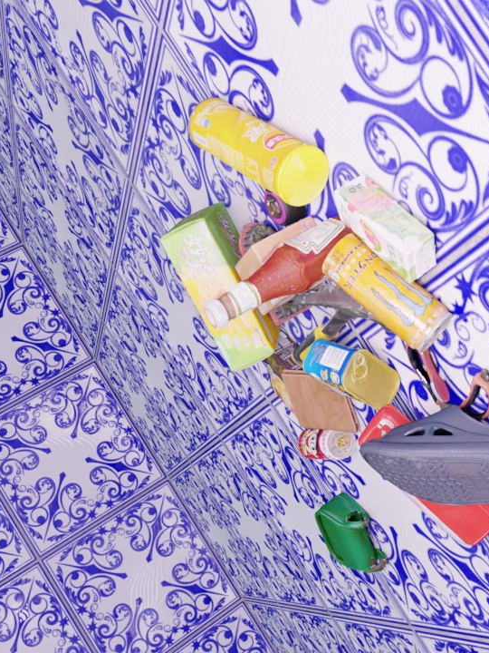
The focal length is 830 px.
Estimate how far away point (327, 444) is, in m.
1.322
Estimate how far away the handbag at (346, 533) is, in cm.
146.0
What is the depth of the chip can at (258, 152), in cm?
101.2
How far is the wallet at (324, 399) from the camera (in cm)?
125.5
